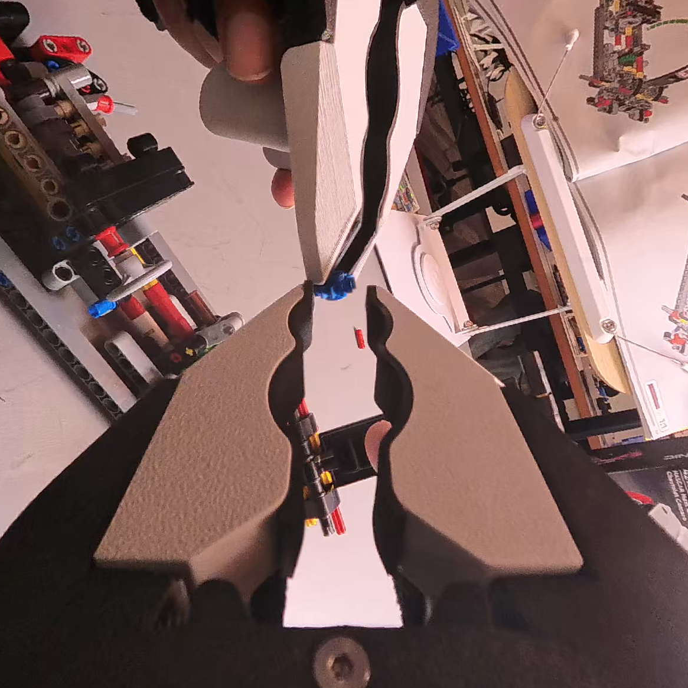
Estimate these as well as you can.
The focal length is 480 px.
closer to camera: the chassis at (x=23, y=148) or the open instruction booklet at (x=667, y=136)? chassis
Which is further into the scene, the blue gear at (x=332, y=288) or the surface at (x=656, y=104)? surface at (x=656, y=104)
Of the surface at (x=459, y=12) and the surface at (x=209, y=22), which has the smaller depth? surface at (x=209, y=22)
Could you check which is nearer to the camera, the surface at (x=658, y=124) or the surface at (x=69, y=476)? surface at (x=69, y=476)
